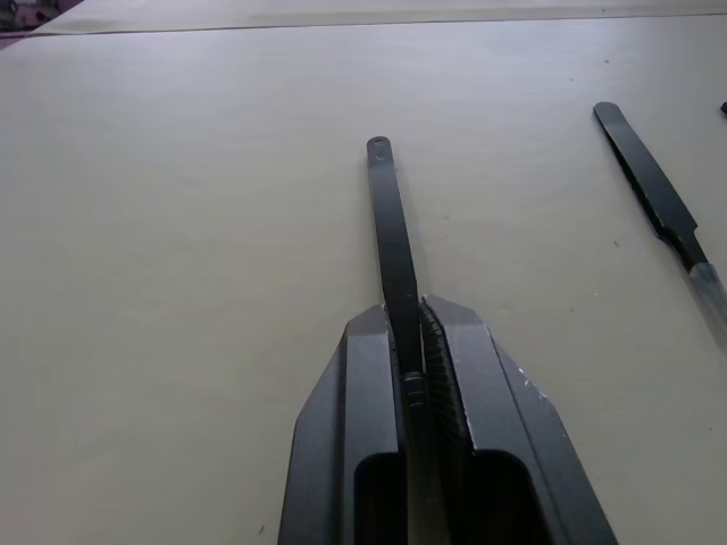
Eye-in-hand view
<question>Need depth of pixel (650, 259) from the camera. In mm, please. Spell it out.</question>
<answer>one hundred twenty millimetres</answer>
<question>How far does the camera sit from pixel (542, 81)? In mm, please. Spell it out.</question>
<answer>one hundred ninety-three millimetres</answer>
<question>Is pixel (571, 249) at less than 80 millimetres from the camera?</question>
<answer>no</answer>
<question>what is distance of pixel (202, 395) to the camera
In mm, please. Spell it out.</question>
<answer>ninety-seven millimetres</answer>
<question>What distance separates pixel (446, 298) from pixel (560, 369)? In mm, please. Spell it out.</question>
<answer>thirty-one millimetres</answer>
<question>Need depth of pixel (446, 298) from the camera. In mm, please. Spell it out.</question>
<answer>one hundred thirteen millimetres</answer>
